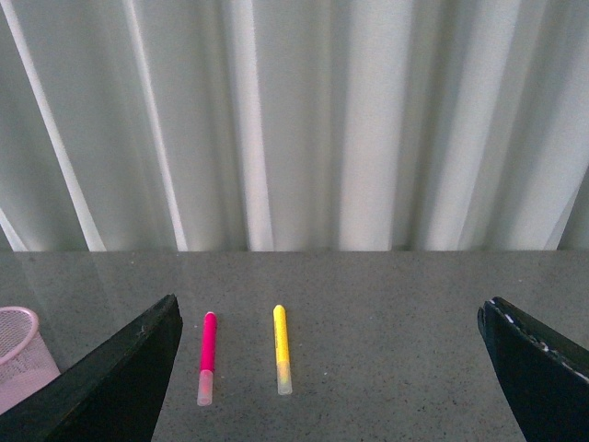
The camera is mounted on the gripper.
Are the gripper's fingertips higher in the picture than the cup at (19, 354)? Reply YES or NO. YES
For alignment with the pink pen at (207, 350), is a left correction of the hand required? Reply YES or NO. YES
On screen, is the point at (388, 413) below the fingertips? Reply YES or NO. YES
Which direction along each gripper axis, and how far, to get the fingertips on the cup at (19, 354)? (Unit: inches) left by 10.4 inches, down by 8.0 inches, forward by 6.1 inches
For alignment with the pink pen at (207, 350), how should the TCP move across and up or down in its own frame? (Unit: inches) left by 4.5 inches, down by 11.1 inches
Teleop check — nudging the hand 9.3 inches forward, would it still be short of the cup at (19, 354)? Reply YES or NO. NO
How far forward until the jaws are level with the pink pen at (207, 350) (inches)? 9.1 inches
